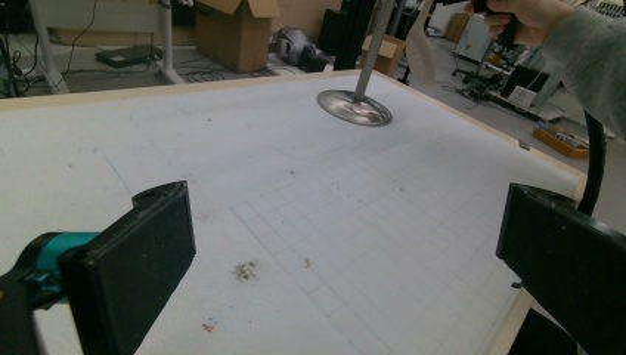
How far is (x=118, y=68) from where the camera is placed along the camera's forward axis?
1935 mm

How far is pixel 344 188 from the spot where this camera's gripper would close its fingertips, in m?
0.284

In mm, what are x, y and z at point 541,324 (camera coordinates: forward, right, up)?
(295, 212, -136)

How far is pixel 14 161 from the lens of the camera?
0.993 feet

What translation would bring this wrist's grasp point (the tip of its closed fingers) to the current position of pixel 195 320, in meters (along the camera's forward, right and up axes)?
(0.110, -0.092, -0.092)

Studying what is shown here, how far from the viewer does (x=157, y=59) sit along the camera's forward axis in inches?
81.63

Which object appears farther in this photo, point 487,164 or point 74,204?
point 487,164

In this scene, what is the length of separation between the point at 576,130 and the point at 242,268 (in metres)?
3.842

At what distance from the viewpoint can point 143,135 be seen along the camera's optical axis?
38.7 cm

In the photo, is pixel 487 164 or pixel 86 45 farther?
pixel 86 45

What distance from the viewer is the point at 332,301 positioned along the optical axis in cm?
26.3

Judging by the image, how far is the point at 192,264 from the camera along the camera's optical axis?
0.259 meters

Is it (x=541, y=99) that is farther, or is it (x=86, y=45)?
(x=541, y=99)

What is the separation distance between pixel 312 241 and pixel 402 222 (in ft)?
0.386

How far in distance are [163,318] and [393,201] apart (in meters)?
0.277

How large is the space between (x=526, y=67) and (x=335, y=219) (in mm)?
3490

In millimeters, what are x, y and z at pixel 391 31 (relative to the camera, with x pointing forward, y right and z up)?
(3379, 834, 1540)

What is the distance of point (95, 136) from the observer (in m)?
0.363

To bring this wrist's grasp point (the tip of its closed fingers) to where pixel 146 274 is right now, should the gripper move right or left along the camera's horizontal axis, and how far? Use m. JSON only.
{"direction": "left", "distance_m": 0.043}

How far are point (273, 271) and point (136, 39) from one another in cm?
240.8

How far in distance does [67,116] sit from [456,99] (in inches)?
125.70

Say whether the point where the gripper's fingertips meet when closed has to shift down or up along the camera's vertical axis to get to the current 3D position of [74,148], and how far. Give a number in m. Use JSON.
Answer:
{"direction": "up", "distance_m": 0.038}

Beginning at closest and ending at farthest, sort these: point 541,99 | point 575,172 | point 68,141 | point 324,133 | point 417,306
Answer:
point 417,306 → point 68,141 → point 324,133 → point 575,172 → point 541,99

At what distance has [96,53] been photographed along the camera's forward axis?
6.483ft

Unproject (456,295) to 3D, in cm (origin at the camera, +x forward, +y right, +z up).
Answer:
(29.8, 13.4, -10.9)

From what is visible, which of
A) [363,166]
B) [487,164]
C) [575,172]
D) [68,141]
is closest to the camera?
[68,141]

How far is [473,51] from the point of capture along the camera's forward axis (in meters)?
3.772
